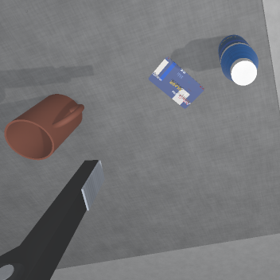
From the camera's point of view, is the mug near (x=46, y=119) more than 70 cm away? True or false?

False.

Would the bottle near (x=238, y=60) be more than 10 cm from the camera in this shot? True or false?

True.

I'm wondering how far point (x=162, y=259) is from the card near (x=176, y=83). Use cm. Roughly is fine.

212 cm.

Which is farther out, the card near (x=176, y=83) or point (x=162, y=259)?

Point (x=162, y=259).

How far is point (x=28, y=99) located from the mug near (x=46, y=119) in cm? Roughly is fine.

11 cm.

Give the depth of point (x=12, y=133) relative to the camera. Use cm. Roughly is fine.

43 cm.

Is point (x=138, y=188) out past 90 cm from the camera? True or false?

False.

Which is nearest the camera out of point (x=28, y=99) and point (x=232, y=67)?

Point (x=232, y=67).

